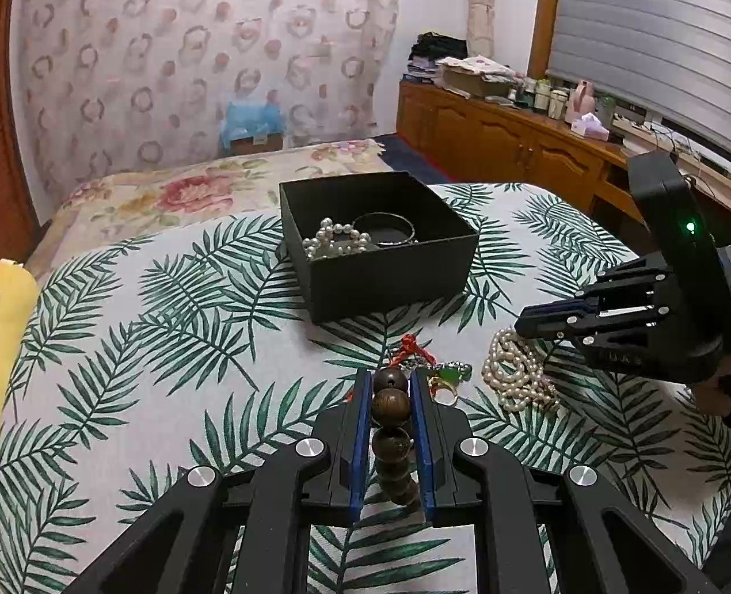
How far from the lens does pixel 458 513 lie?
0.214 ft

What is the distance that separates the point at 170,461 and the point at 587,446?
0.25m

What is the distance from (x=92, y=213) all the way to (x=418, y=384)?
1232 millimetres

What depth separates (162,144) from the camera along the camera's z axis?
1656mm

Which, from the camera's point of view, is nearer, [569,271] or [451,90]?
[569,271]

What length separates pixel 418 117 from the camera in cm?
199.7

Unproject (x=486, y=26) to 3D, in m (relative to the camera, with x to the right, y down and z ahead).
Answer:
(0.704, -1.651, 1.599)

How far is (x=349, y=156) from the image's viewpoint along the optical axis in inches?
52.43

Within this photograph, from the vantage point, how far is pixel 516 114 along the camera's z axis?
137.0 centimetres

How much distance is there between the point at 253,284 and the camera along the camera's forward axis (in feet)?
0.92

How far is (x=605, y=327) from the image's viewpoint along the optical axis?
17.5 centimetres

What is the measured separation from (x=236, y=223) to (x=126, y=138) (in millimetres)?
1884

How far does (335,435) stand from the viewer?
0.09m

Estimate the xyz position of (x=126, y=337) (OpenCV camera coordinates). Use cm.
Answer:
(-18.5, 3.1, 22.7)

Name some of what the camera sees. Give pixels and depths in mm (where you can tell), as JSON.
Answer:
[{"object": "desk", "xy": [105, 360], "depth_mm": 208}, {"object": "wooden bead bracelet", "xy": [392, 406]}, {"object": "flowered bed", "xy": [191, 187], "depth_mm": 1084}]

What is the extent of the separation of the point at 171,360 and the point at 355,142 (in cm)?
144.6

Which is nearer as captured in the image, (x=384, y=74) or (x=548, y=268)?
(x=548, y=268)

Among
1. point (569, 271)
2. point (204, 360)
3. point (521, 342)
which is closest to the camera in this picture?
point (204, 360)
